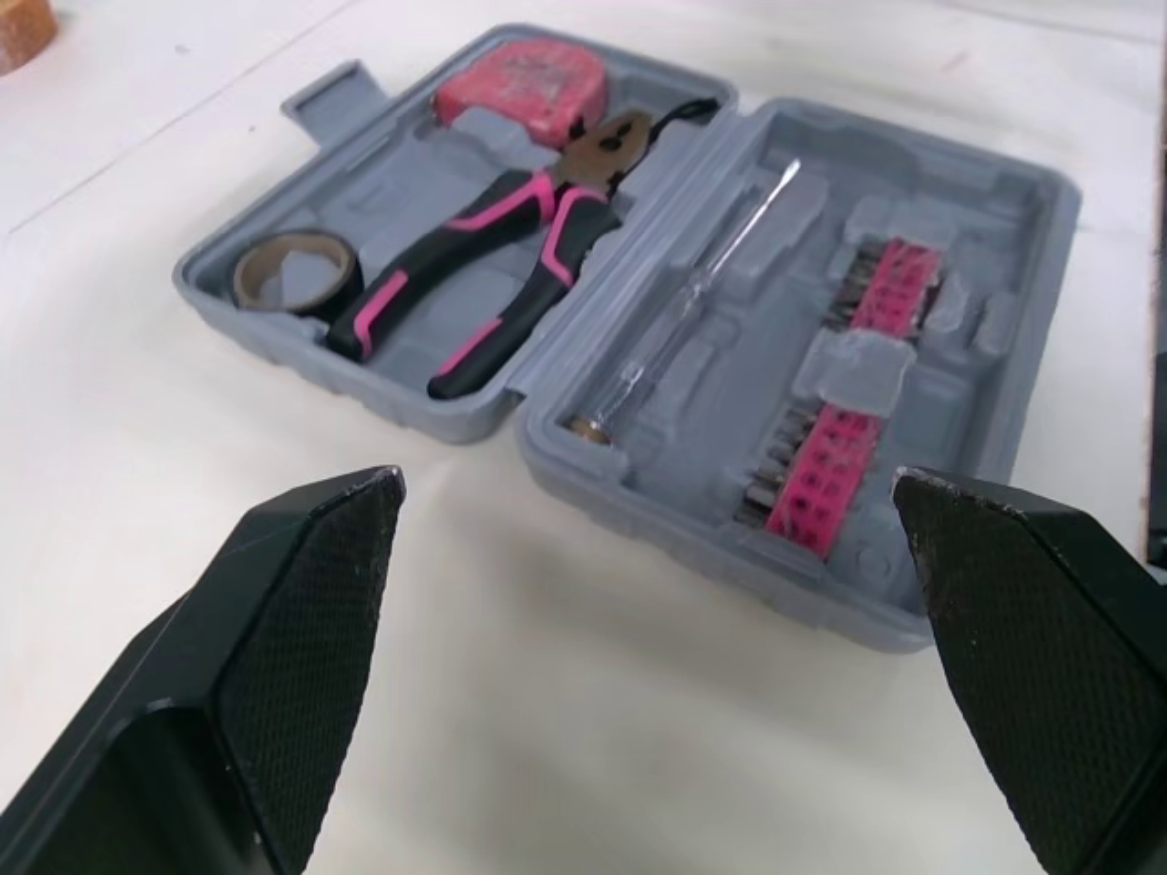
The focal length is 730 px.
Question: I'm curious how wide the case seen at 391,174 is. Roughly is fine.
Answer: The span of the case seen at 391,174 from edge to edge is 270 mm.

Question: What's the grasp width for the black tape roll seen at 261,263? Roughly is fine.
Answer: The true width of the black tape roll seen at 261,263 is 44 mm.

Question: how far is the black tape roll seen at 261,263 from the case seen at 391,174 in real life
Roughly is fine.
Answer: The vector from the case seen at 391,174 to the black tape roll seen at 261,263 has a length of 62 mm.

